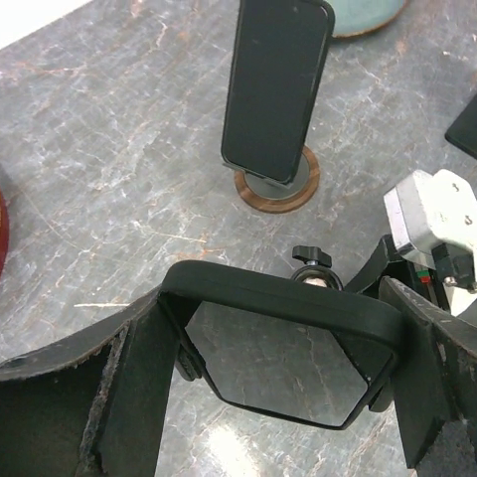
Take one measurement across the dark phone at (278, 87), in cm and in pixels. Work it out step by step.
True size ≈ 7.3 cm
Opposite edges: (230, 81), (315, 93)
Size in the image = √((315 - 230)² + (93 - 81)²) = 86 px
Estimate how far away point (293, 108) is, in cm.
31.9
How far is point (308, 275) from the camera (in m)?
0.212
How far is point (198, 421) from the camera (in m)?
0.348
